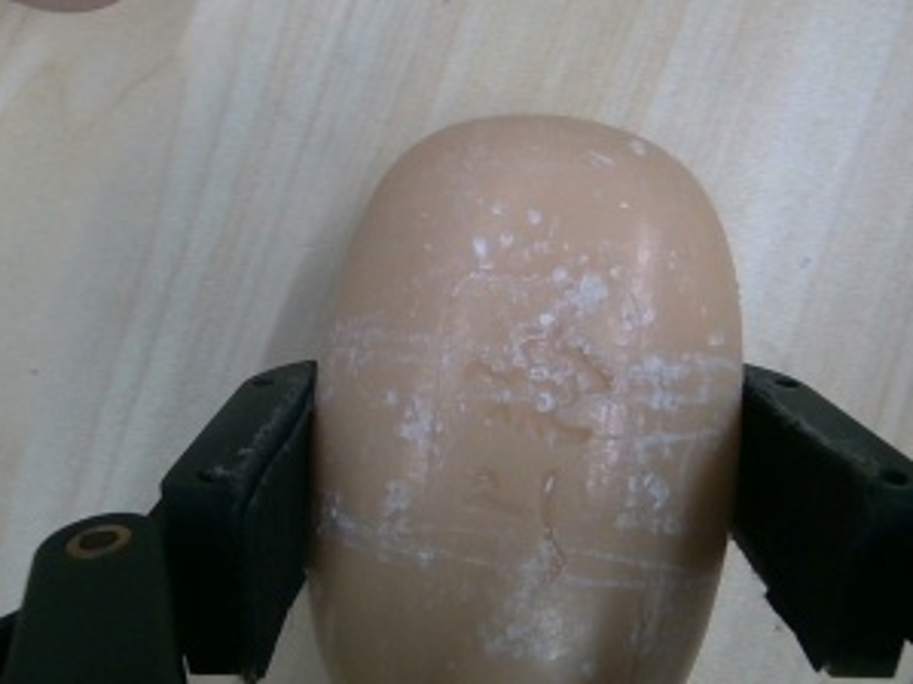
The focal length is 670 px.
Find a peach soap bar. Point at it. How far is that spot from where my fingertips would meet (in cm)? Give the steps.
Where the fingertips would meet: pixel (514, 410), depth ≈ 11.4 cm
Peach soap bar: pixel (526, 410), depth ≈ 7.3 cm
Forward = object depth - fingertip depth = 7.3 - 11.4 = -4.1 cm
Right of the fingertips ≈ -0.2 cm
Down from the fingertips ≈ -0.3 cm
Total distance = √(forward² + right² + down²) = √((-4.1)² + (-0.2)² + (-0.3)²) = 4.1 cm
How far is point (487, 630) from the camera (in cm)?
7.2
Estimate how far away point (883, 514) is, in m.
0.066
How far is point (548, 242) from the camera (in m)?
0.075
